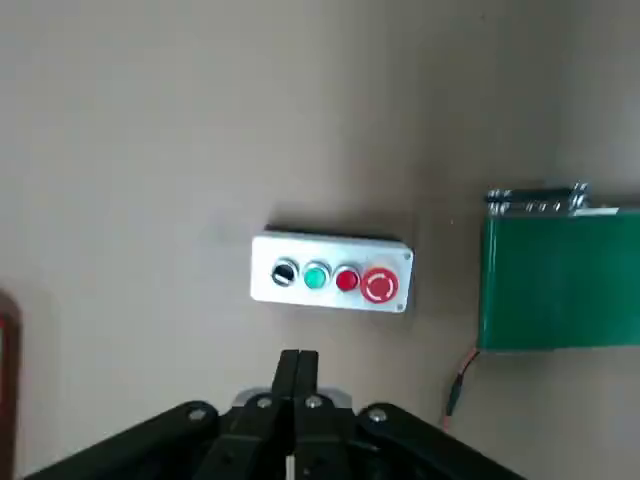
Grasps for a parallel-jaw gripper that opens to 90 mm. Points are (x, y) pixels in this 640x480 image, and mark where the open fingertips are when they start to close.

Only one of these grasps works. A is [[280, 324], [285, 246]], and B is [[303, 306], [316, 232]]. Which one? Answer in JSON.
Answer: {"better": "B", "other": "off_balance"}

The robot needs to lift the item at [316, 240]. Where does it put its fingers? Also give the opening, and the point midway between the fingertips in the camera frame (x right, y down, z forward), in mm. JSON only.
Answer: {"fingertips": [[326, 308], [334, 230]], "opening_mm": 90, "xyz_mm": [10, 27, 430]}

